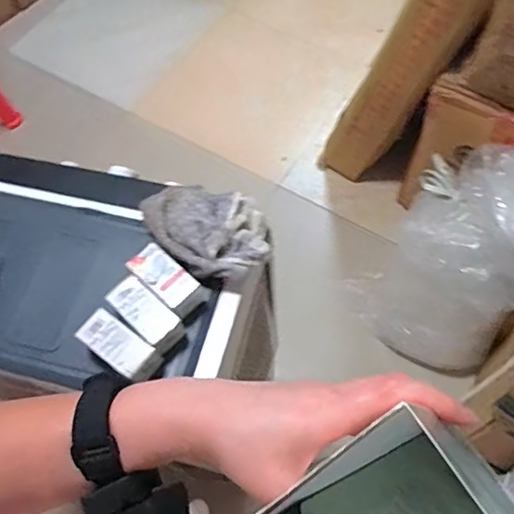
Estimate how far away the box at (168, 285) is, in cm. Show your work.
Endpoints: (136, 254), (198, 307)
True span ~ 9.1 cm
Apparent span = sqrt((198 - 136)**2 + (307 - 254)**2) = 82 px
Focal length ~ 540 px
Depth = focal length * true span / apparent span = 540 * 9.1 / 82 = 59.9 cm
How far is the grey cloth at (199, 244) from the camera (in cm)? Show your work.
Endpoints: (148, 231), (270, 231)
True span ~ 14.2 cm
Apparent span = 270 - 148 = 122 px
Depth = focal length * true span / apparent span = 540 * 14.2 / 122 = 62.9 cm
